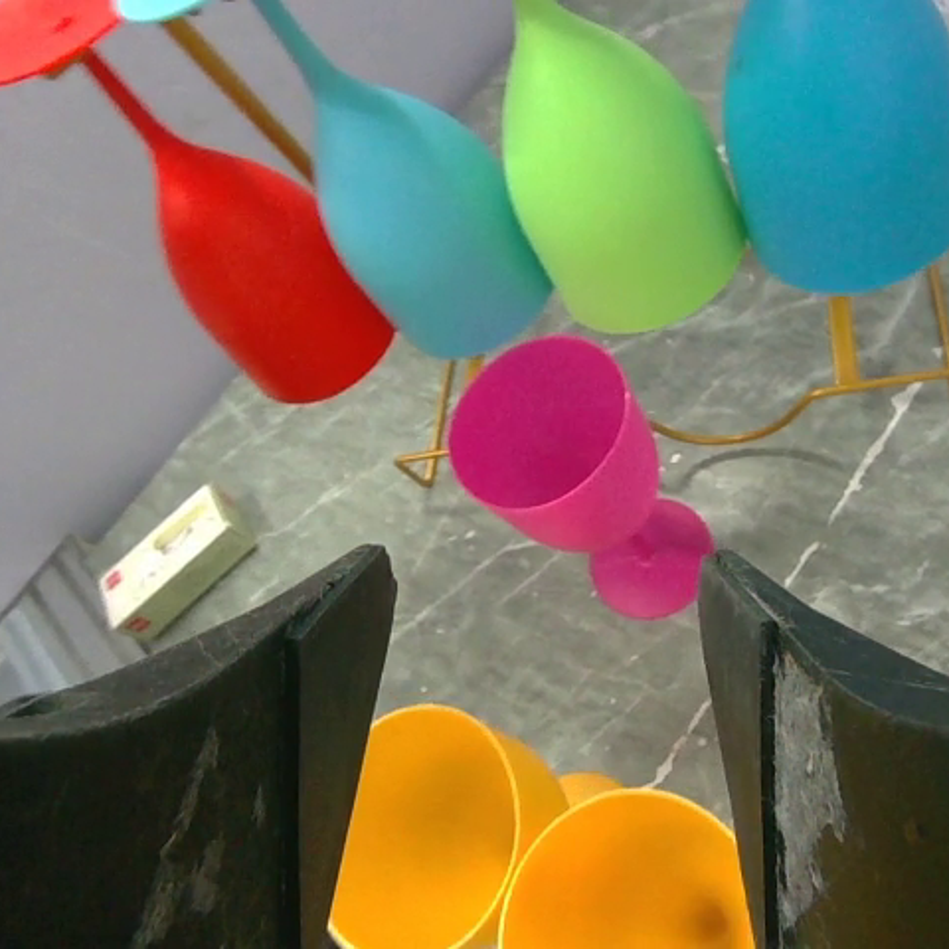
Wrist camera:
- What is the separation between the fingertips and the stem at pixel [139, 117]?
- 24.7 cm
